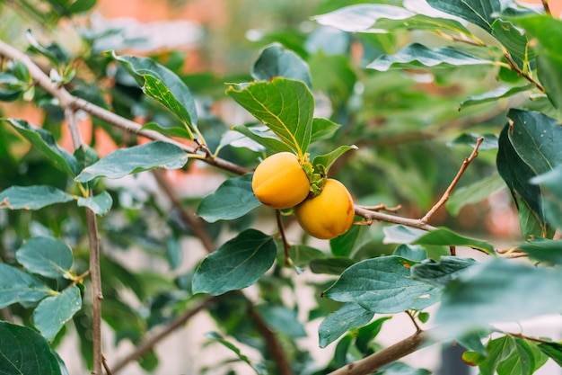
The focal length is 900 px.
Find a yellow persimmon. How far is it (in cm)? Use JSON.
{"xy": [327, 211], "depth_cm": 68.3}
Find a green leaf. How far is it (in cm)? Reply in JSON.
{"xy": [425, 58], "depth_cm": 77.8}
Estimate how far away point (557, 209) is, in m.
0.522
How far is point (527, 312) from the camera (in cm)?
48.2
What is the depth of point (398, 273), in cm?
69.6
